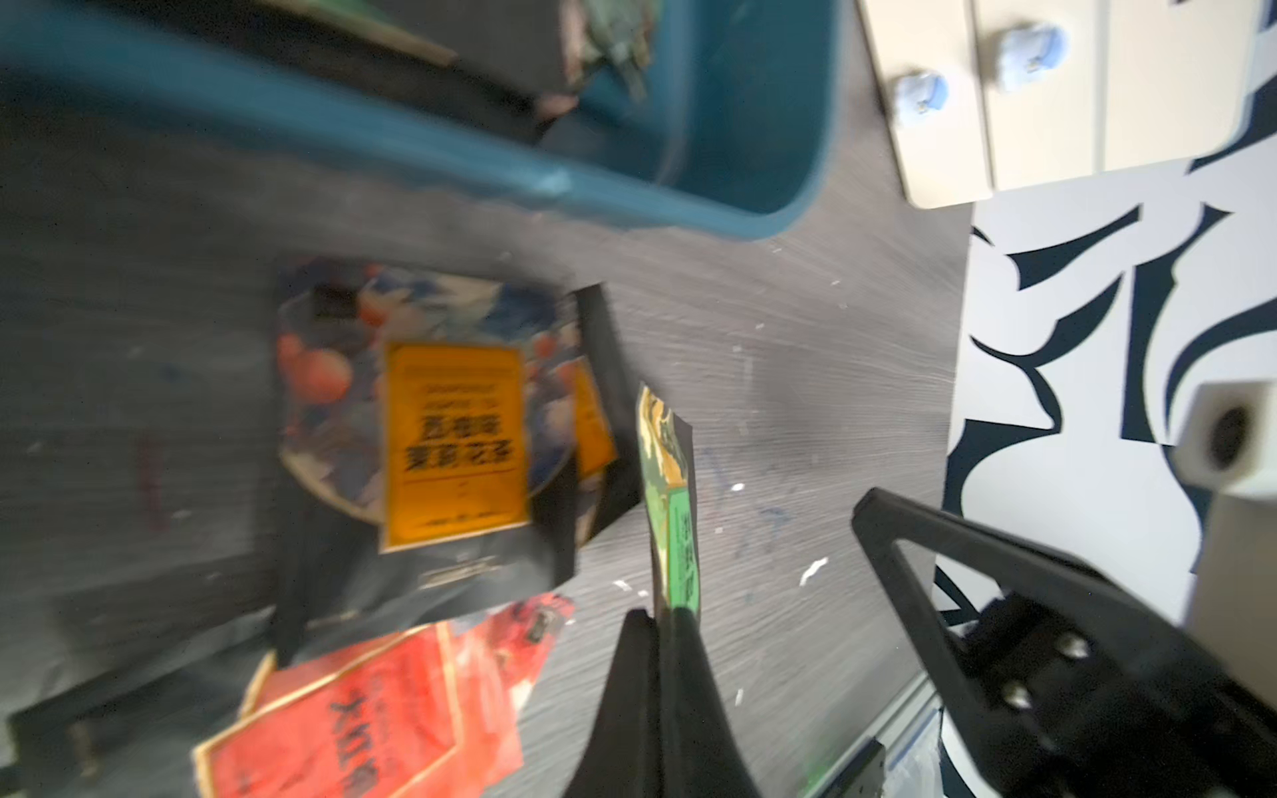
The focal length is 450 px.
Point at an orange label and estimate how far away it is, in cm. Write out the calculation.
Pixel: (454, 389)
Edges: (386, 446), (526, 448)
Span in pixels = sqrt((526 - 386)**2 + (448 - 446)**2) = 140 px
Actual span ~ 3.6 cm
Distance = focal length * actual span / span in pixels = 450 * 3.6 / 140 = 11.6 cm
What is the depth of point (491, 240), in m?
0.14
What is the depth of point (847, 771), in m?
0.36
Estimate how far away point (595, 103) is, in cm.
15.5
